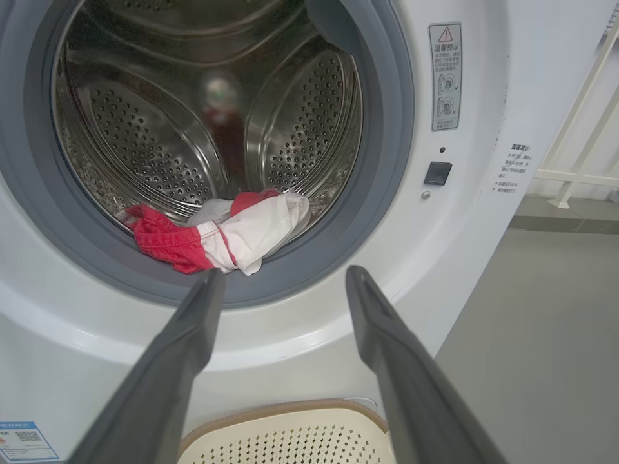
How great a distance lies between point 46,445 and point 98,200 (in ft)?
1.215

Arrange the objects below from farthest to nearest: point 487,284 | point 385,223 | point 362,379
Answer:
point 487,284
point 362,379
point 385,223

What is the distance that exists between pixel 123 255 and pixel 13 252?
9.0 centimetres

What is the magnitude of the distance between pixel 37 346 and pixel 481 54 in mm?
487

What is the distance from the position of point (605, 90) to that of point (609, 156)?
27.6 cm

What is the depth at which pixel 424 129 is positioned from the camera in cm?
28.2

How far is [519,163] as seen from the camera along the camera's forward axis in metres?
0.303

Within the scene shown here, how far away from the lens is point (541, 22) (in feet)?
0.767

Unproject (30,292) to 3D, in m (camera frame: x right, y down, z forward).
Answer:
(-0.266, 0.059, 0.275)

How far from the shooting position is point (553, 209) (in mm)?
1315

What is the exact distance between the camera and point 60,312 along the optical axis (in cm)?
29.5

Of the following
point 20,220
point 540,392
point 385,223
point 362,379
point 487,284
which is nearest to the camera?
point 20,220

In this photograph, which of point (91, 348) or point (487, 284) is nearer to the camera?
point (91, 348)

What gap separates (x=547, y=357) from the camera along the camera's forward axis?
77.0cm

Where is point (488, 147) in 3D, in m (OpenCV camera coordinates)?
(0.159, -0.076, 0.291)

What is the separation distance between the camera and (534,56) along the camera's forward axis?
0.248 m

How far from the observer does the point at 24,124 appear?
0.665ft

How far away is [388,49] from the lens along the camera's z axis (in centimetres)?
23.3

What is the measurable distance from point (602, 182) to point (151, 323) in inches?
67.69

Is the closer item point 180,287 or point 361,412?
point 180,287

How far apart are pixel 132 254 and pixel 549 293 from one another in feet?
3.687

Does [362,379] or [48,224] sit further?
[362,379]

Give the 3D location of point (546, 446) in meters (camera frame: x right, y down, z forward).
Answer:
(0.426, 0.387, 0.587)
